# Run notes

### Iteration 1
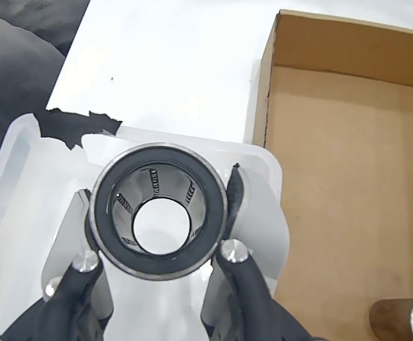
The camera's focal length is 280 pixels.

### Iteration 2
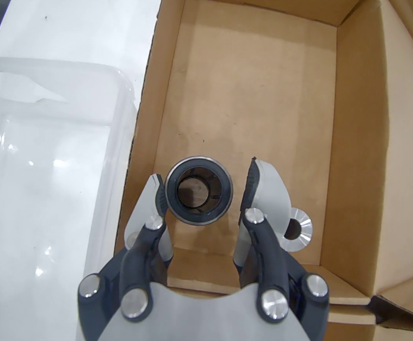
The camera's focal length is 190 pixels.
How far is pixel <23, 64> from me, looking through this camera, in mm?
119

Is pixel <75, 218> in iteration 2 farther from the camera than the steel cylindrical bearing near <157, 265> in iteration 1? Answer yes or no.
Yes.

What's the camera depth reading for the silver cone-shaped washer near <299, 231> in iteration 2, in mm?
155

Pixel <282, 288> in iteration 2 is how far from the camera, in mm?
60

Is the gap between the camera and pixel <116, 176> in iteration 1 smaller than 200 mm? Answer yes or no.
Yes.

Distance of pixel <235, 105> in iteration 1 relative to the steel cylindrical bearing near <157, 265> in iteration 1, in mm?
258

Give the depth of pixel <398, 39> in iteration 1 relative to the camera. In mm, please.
303

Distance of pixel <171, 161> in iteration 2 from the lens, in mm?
209

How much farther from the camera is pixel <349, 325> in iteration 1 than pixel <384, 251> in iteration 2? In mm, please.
99

